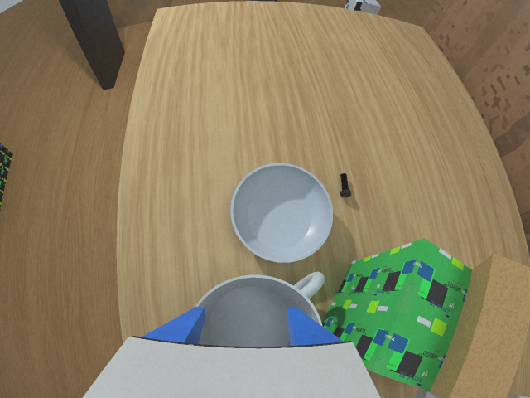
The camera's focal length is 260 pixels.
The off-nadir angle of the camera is 21°.
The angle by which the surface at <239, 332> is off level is 0°.
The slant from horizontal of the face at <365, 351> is 90°.
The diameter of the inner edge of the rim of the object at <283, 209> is 9.7 cm.
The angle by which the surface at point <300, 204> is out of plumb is 90°.
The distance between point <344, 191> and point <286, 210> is 7.1 cm.
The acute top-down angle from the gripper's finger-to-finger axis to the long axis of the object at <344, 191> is 89°.
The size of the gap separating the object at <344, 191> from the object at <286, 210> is 3.0 cm.
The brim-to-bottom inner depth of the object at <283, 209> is 2.3 cm.
